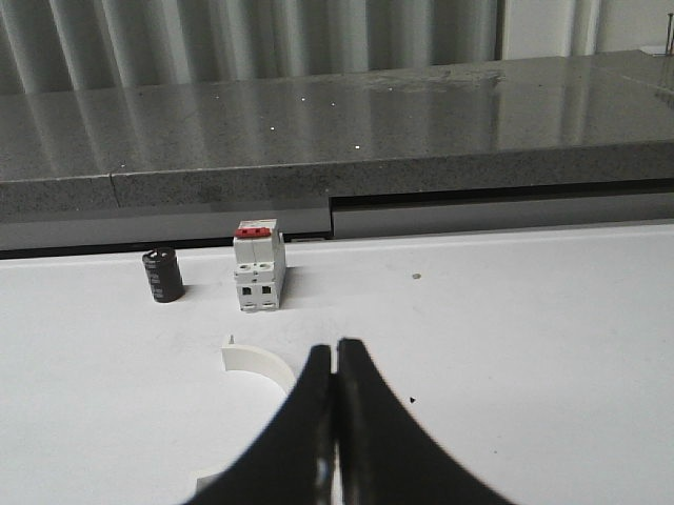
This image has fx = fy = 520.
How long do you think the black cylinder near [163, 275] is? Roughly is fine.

approx. 0.05 m

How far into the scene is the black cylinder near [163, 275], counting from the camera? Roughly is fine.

approx. 0.49 m

